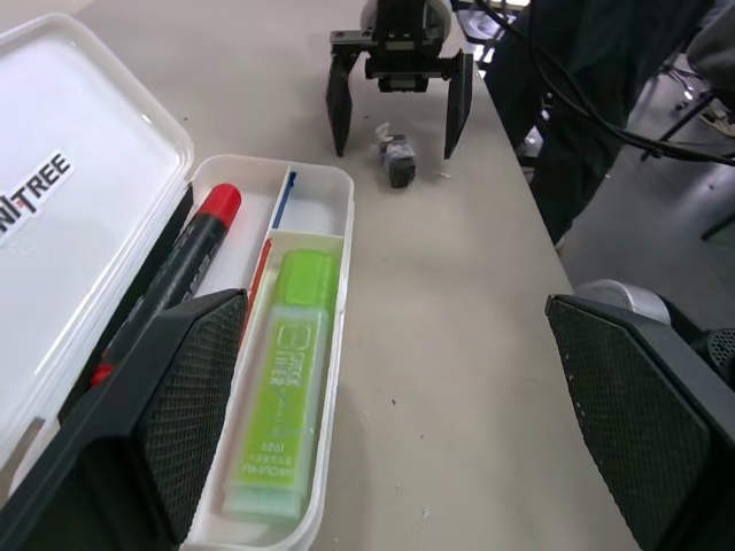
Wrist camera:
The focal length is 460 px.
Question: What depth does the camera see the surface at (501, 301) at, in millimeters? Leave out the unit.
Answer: 223

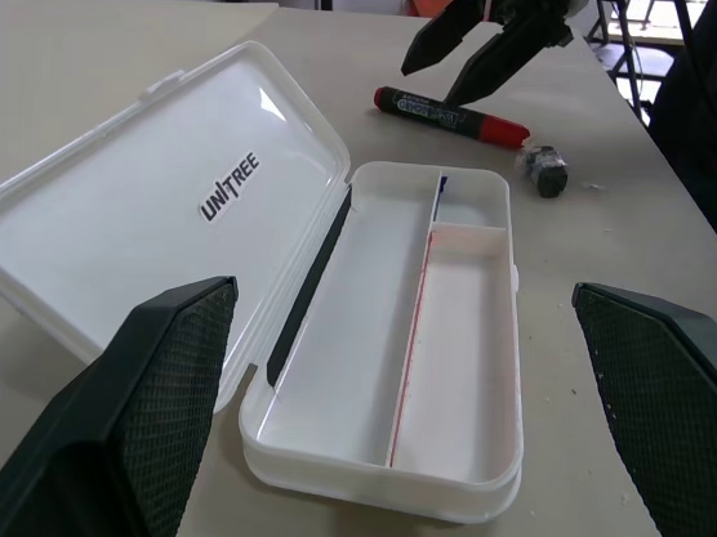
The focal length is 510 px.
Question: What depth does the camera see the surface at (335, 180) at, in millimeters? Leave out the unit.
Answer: 286

